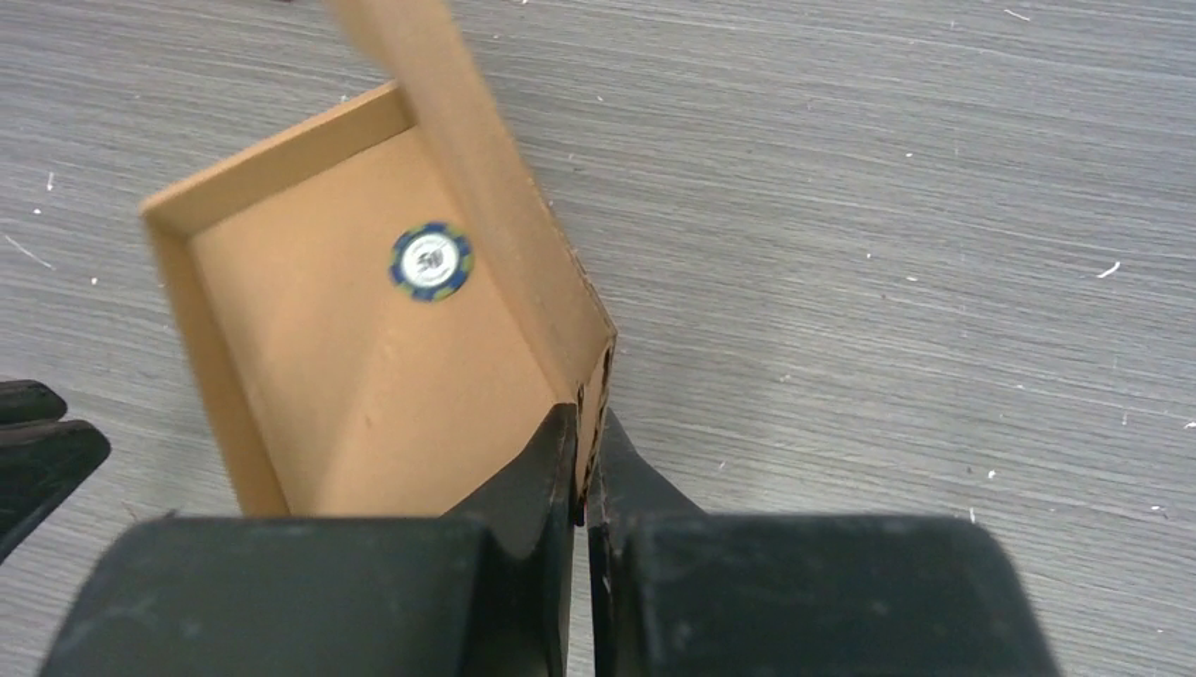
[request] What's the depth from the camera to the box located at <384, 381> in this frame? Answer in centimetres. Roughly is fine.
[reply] 28
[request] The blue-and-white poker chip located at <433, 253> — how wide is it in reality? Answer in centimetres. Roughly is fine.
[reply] 4
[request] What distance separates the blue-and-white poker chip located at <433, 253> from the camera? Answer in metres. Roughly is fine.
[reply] 0.29
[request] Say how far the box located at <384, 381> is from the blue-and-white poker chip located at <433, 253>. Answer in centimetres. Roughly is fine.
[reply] 7
